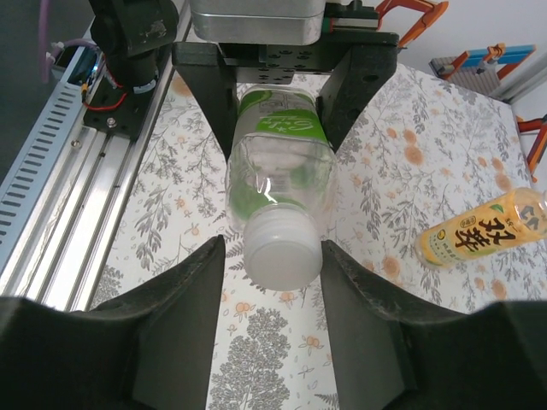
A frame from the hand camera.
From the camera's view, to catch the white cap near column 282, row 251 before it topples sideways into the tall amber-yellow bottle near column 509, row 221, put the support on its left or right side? right
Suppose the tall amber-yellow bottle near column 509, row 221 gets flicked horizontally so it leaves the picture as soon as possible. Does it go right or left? right
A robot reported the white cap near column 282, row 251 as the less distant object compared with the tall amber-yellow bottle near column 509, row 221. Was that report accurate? yes
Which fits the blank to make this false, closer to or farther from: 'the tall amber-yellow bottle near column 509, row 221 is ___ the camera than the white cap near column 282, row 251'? closer to
